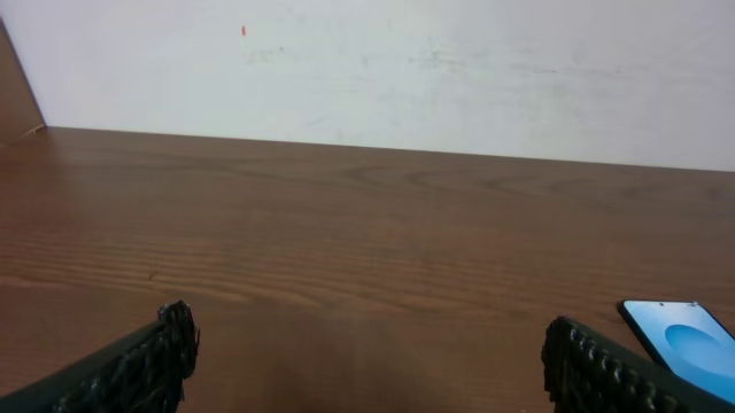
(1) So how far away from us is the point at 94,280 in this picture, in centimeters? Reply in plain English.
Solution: The depth of the point at 94,280 is 33.2 cm.
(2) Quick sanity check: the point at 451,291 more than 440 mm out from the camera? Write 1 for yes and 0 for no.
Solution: 0
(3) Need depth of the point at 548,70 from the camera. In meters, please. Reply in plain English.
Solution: The range from the camera to the point at 548,70 is 0.543 m.
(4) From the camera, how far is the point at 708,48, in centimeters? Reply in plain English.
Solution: The point at 708,48 has a depth from the camera of 52.0 cm.
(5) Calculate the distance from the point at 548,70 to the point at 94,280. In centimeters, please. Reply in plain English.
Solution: The point at 548,70 and the point at 94,280 are 61.2 cm apart.
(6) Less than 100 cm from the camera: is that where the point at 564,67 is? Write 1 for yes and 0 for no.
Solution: 1
